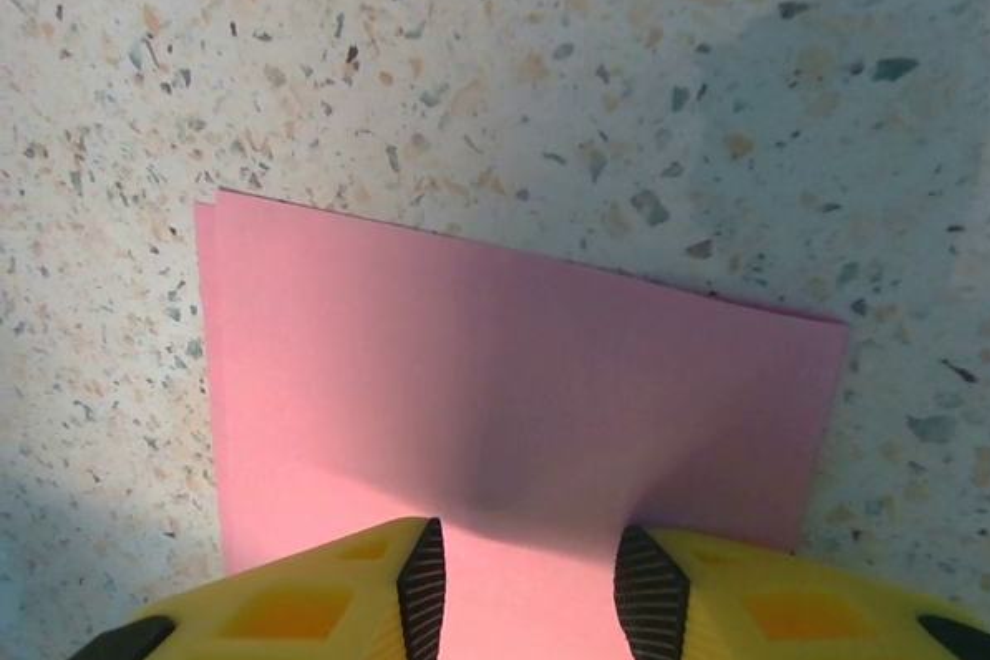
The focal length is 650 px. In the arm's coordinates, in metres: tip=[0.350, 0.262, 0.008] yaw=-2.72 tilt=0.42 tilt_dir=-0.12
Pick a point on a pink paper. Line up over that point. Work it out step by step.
Pink paper: at (539, 402)
Where the gripper would land: (548, 540)
Offset right in the picture ≈ -0.001 m
Offset up in the picture ≈ 0.022 m
Picture right, in the arm's axes = (cos(yaw), sin(yaw)) = (cos(-2.72), sin(-2.72)) = (-0.912, -0.409)
Picture up, in the arm's axes = (-sin(yaw), cos(yaw)) = (0.409, -0.912)
Move = offset right × picture right + offset up × picture up = -0.001 × (-0.912, -0.409) + 0.022 × (0.409, -0.912) = (0.010, -0.020) m
Target = tip + move = (0.350, 0.262) + (0.010, -0.020) = (0.360, 0.242) m
Length of the move = √(0.010² + (-0.020)²) = 0.022 m
Lined up already (within 0.02 m)? 0.022 ≥ 0.02, so no
